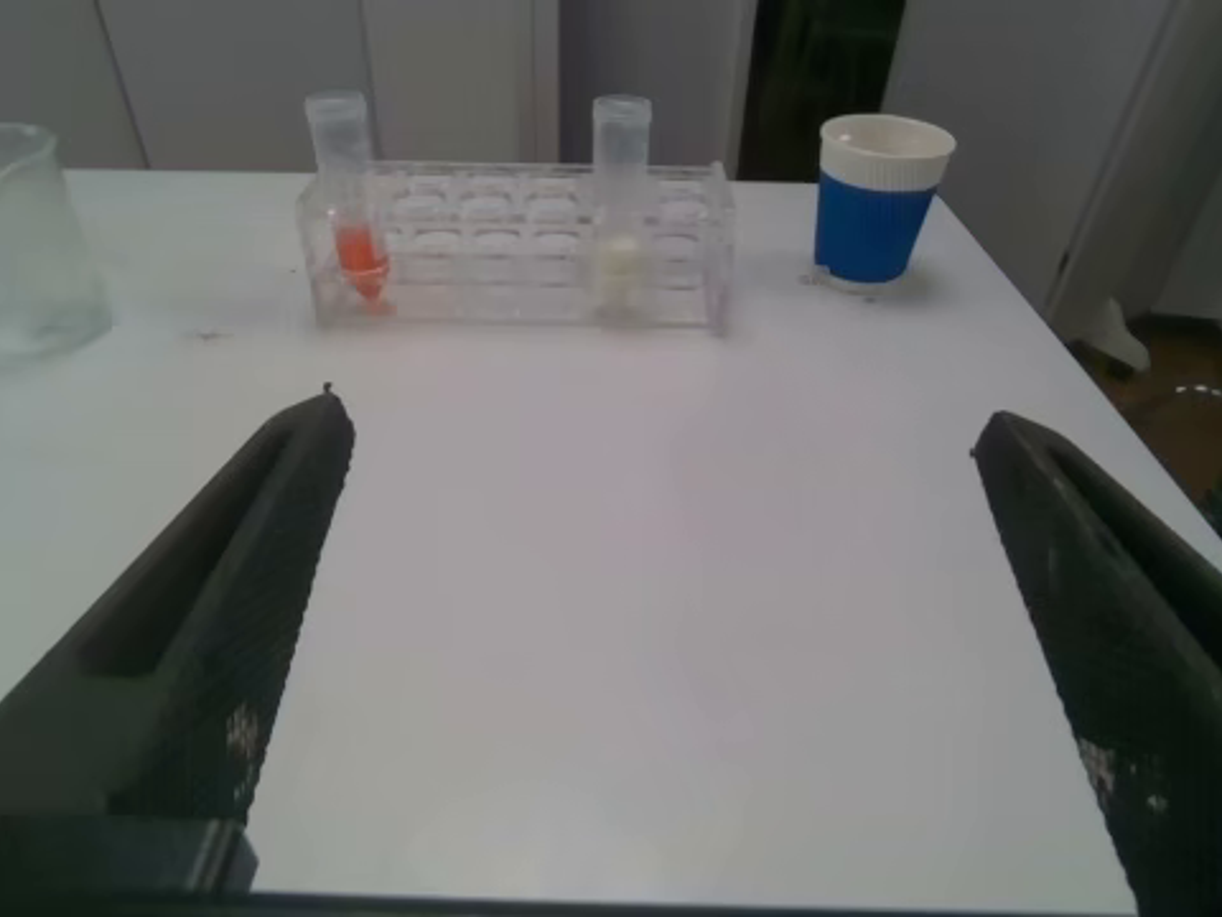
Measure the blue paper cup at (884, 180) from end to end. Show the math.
True size: about 10.4 cm
Edges: (880, 282), (888, 114)
Apparent size = sqrt((888 - 880)^2 + (282 - 114)^2) = 168 px
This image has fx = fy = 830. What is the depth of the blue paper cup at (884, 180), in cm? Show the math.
Distance from the camera = focal length * true size / apparent size = 830 * 10.4 / 168 = 51.4 cm
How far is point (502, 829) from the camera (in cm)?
25.3
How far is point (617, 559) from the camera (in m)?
0.340
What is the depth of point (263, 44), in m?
1.254
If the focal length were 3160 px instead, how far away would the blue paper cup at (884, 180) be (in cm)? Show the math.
Distance from the camera = focal length * true size / apparent size = 3160 * 10.4 / 168 = 195.6 cm
